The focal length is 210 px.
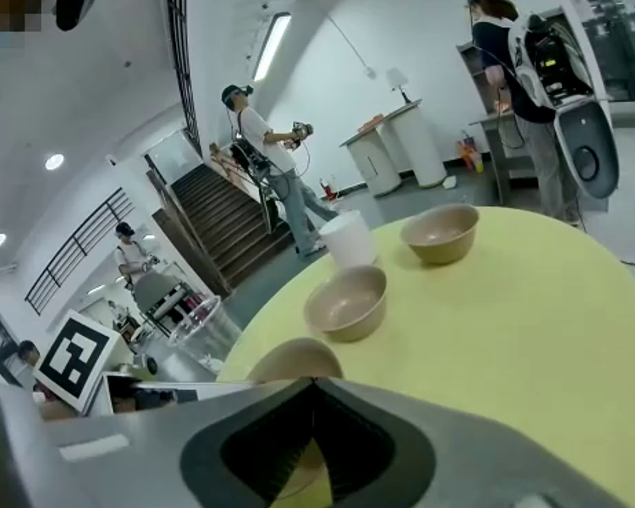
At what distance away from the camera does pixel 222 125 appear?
3611 mm

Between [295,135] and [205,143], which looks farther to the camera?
[205,143]

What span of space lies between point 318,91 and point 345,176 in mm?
1370

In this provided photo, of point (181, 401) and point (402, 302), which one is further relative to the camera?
point (402, 302)

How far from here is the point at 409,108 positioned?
149.3 centimetres

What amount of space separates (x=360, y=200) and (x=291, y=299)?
2.553 m

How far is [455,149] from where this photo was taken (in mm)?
1717

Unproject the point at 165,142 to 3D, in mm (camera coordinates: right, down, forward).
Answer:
(-4435, -3416, 5075)

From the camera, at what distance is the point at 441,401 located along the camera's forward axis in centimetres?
13.0

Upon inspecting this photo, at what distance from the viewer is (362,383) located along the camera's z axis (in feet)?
0.602

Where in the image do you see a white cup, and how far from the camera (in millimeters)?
(347, 240), 345 millimeters

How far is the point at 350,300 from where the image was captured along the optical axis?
291 mm

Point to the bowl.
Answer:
[294,361]

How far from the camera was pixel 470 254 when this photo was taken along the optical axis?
254 millimetres

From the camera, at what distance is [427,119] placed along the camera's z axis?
5.706ft

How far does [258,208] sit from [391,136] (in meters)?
2.202

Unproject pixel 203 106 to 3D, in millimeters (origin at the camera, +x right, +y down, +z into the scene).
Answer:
(-1734, -2316, 2674)

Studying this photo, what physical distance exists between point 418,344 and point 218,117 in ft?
14.285

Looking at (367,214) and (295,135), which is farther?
(367,214)
